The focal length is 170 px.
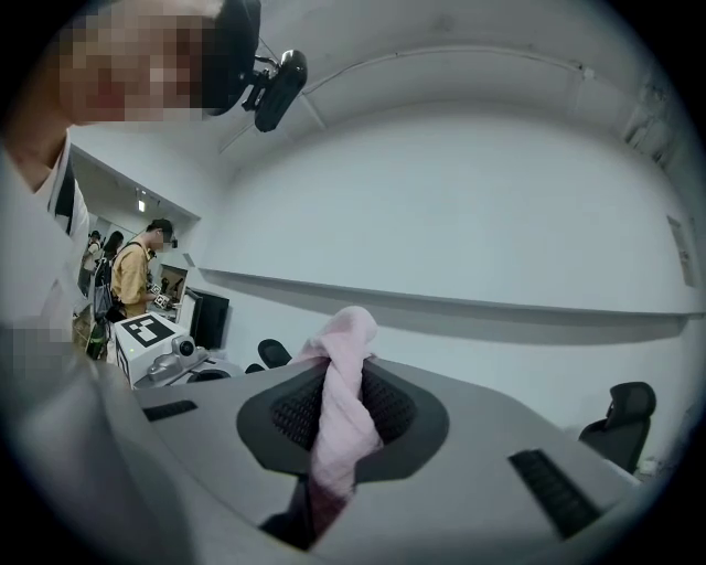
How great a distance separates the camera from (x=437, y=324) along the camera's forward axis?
2.346 ft

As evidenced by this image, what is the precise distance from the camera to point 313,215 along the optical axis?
1.029 m

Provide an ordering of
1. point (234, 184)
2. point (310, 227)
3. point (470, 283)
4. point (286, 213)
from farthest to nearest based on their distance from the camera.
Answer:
1. point (234, 184)
2. point (286, 213)
3. point (310, 227)
4. point (470, 283)

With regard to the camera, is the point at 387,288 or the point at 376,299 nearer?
the point at 387,288

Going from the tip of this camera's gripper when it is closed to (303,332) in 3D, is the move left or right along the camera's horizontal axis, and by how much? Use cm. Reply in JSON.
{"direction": "left", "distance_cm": 27.6}

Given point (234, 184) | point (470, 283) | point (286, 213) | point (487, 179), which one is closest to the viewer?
point (470, 283)

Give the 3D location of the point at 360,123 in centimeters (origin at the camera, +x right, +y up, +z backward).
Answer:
(10.3, 139.9, -119.7)

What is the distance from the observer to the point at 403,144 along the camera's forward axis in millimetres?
920

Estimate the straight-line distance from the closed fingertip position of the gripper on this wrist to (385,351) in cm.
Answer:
76.6

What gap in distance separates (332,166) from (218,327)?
166.7cm

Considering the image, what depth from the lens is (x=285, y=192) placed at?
127.2 centimetres

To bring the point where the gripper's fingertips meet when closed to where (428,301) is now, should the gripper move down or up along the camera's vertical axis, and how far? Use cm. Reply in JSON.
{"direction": "down", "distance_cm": 7.1}

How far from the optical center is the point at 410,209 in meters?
0.769

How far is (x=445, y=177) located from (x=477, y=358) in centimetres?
91.2

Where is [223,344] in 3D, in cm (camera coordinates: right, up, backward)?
(-119.7, -65.4, -130.1)

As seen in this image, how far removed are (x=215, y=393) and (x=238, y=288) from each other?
169.7 cm

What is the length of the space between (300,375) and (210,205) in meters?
2.773

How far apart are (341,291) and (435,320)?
0.528 metres

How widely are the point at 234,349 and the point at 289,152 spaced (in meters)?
2.062

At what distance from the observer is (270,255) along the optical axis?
109.7 cm

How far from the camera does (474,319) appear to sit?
64.9cm

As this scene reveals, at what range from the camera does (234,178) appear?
2.044 m

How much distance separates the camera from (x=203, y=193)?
1.698 metres

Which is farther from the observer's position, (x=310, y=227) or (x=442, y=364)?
(x=310, y=227)

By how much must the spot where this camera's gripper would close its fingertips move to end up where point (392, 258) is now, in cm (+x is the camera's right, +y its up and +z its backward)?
(20.3, 13.3, -63.0)

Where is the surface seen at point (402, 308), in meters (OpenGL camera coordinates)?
(0.267, -0.161, -0.805)

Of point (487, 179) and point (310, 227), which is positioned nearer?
point (487, 179)
